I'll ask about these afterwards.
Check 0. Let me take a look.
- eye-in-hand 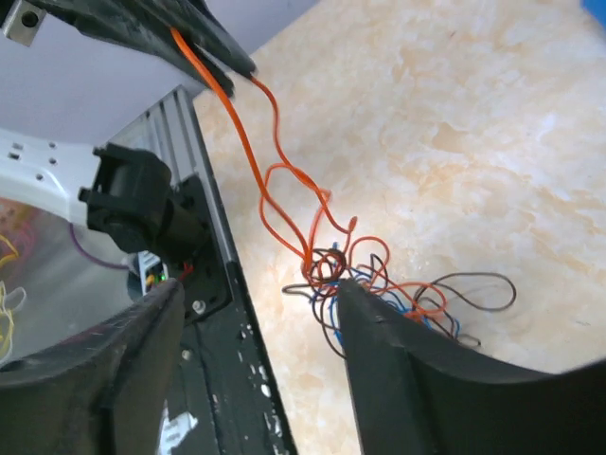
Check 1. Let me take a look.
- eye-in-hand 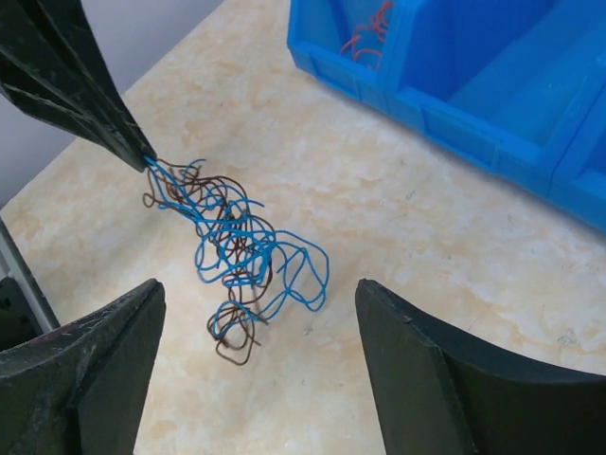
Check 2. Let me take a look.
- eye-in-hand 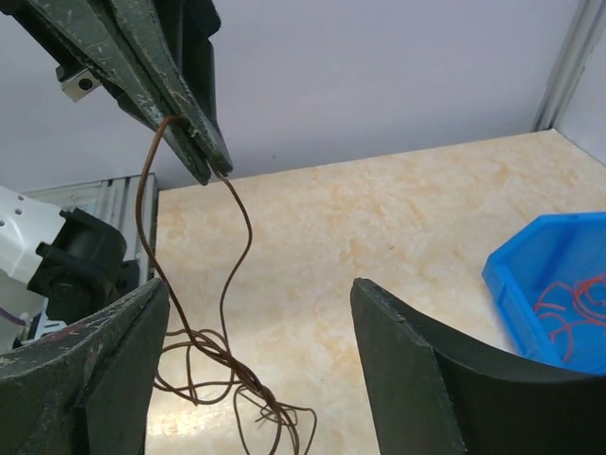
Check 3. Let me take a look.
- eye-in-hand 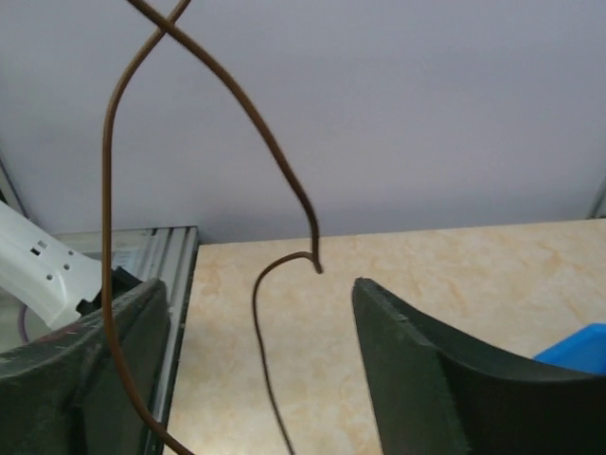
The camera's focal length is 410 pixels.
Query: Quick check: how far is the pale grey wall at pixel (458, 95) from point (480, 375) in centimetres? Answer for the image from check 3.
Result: approx. 63.7 centimetres
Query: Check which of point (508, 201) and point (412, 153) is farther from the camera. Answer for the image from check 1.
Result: point (412, 153)
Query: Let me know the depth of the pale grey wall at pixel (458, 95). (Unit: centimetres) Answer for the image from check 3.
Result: approx. 62.8 centimetres
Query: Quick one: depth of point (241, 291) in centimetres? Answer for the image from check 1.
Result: approx. 35.9 centimetres
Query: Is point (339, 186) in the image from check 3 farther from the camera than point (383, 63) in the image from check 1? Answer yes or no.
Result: yes
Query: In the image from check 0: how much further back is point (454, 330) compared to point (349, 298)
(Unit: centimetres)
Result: approx. 19.3 centimetres
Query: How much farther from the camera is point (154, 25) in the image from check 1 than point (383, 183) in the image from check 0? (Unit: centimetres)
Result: 26.0 centimetres
